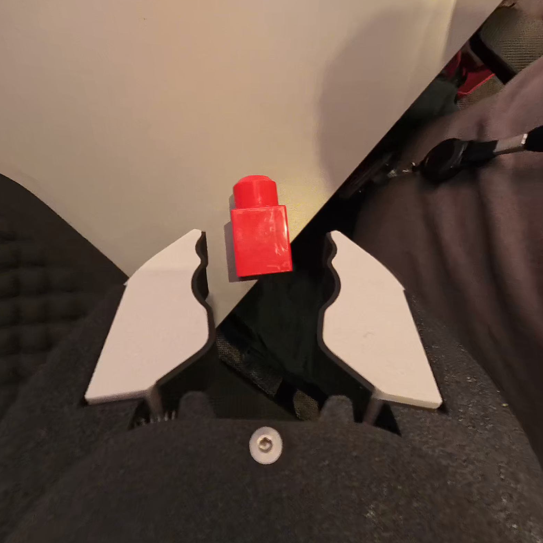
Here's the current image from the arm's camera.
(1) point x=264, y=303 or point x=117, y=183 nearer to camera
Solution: point x=117, y=183
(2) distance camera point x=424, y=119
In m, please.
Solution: 0.315
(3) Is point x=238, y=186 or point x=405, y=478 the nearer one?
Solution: point x=405, y=478
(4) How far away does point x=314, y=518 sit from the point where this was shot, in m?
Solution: 0.045
